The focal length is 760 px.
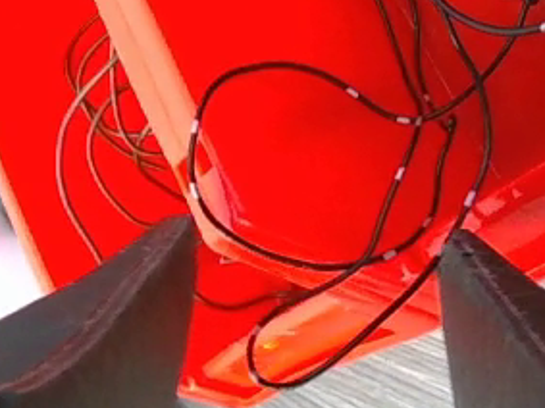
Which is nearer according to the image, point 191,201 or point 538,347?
point 538,347

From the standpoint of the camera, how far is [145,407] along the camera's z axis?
115mm

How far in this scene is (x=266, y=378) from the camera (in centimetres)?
23.7

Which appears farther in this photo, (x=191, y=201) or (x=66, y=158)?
(x=66, y=158)

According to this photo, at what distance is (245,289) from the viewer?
0.273m

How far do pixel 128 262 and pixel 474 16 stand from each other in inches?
4.26

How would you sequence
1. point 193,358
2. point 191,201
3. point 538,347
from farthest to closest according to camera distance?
point 193,358
point 191,201
point 538,347

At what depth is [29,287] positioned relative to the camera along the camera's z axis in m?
0.437

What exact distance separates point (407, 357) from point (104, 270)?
0.489ft

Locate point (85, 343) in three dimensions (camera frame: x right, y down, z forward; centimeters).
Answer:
(-2.1, 1.6, 8.9)

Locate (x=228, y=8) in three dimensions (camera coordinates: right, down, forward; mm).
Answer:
(-10, -44, 170)

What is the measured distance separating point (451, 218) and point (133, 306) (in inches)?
3.18

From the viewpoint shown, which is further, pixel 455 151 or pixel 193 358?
pixel 193 358

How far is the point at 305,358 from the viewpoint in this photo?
0.227 m

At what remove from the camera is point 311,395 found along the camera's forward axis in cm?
29.1

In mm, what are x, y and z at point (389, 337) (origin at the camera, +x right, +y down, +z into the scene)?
(31, 35, 197)

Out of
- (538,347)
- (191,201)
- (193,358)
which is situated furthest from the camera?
(193,358)

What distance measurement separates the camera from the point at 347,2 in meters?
0.185

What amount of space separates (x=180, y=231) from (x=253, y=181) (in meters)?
0.026

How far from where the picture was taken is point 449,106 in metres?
0.184

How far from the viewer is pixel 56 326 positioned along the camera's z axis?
0.095 m

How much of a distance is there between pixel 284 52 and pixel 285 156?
25mm

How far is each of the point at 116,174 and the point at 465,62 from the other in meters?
0.140
